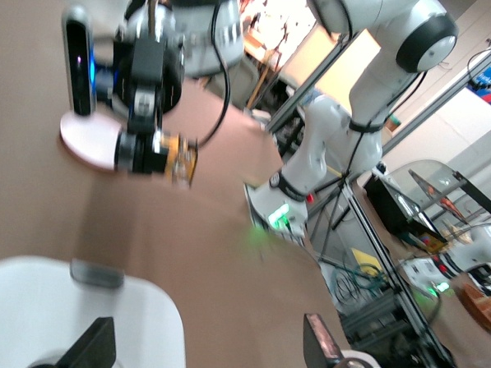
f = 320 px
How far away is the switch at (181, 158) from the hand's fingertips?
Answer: about 235 mm
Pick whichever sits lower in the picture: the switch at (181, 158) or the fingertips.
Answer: the fingertips
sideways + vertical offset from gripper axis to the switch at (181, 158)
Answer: 47 mm left; 92 mm up
